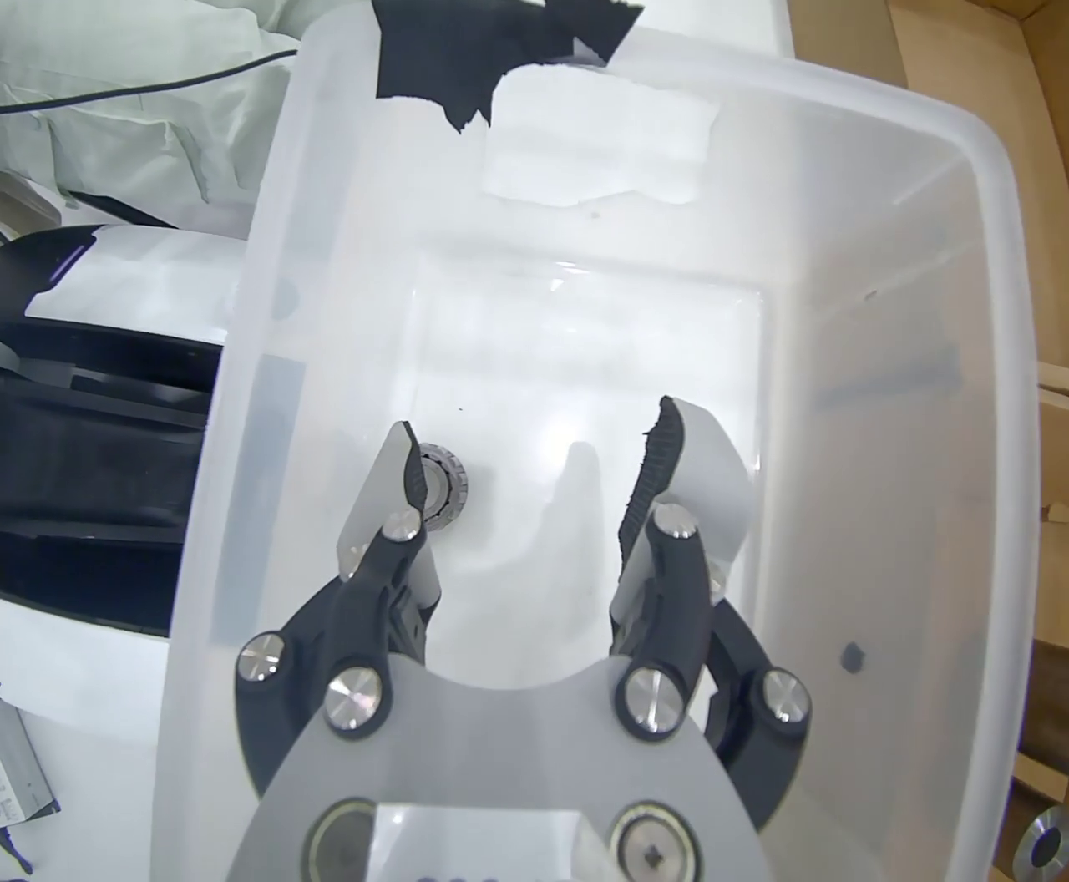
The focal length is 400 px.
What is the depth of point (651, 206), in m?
0.148
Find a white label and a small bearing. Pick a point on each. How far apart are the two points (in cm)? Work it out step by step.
White label: at (593, 143), depth: about 12.1 cm
Small bearing: at (444, 492), depth: about 16.5 cm
Gap in the image plane: about 12.8 cm
Depth gap = 16.5 - 12.1 = 4.4 cm
Distance = sqrt(gap in the image plane^2 + depth gap^2) = sqrt(12.8^2 + 4.4^2) = 13.5 cm
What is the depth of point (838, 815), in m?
0.117
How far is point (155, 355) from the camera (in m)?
0.439
